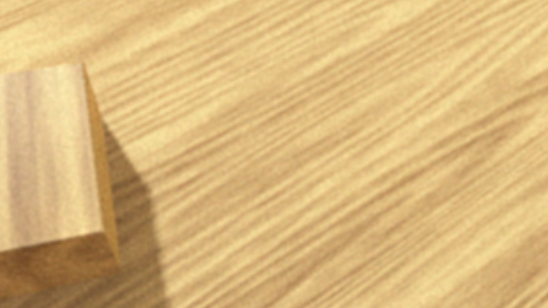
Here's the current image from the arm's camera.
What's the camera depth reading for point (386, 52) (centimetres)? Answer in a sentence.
Point (386, 52) is at a depth of 21.5 cm.
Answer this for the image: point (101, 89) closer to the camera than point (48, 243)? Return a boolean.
false
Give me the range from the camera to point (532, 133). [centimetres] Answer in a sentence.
The distance from the camera to point (532, 133) is 20.3 cm.
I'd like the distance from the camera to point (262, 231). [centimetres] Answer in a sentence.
From the viewpoint of this photo, point (262, 231) is 18.6 cm away.
